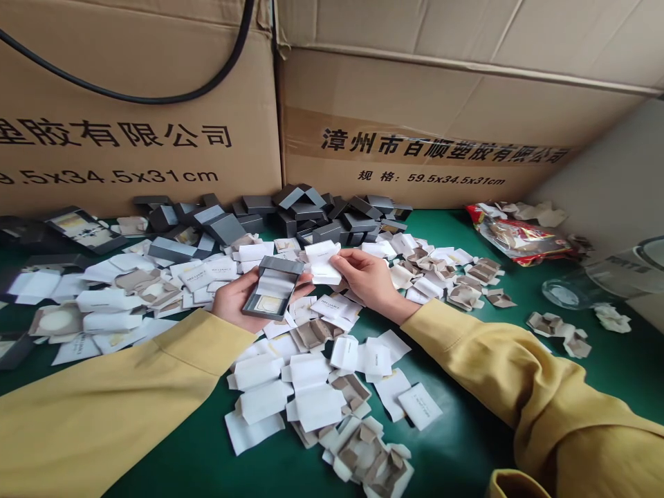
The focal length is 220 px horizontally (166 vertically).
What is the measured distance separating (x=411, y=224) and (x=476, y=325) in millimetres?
368

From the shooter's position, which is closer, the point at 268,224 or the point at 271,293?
the point at 271,293

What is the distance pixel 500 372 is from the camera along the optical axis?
232mm

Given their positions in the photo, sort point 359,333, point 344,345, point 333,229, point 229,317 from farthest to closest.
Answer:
point 333,229 → point 359,333 → point 344,345 → point 229,317

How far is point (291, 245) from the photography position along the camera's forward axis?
399 millimetres

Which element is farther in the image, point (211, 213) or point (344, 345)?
point (211, 213)

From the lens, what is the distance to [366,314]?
1.054 ft

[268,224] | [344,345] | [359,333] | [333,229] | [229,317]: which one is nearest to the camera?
[229,317]

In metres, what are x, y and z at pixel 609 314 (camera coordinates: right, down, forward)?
(0.461, 0.144, 0.365)

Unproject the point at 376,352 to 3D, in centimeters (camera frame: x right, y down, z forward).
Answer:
(5.5, 17.1, 27.4)

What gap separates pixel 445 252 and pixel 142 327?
49.8 cm

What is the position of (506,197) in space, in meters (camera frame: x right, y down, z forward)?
(0.424, -0.165, 0.538)

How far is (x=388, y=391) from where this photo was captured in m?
0.252

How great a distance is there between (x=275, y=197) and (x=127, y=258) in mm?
249

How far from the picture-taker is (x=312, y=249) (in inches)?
11.38

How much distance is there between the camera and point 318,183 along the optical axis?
1.386 feet

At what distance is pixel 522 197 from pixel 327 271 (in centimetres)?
58.2

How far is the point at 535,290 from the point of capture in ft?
1.311

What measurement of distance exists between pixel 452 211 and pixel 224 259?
1.746 ft

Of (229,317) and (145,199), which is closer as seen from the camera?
(229,317)

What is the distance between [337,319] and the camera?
0.953ft

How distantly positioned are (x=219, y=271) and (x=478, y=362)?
354 mm

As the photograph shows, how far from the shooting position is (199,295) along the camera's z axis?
0.295m
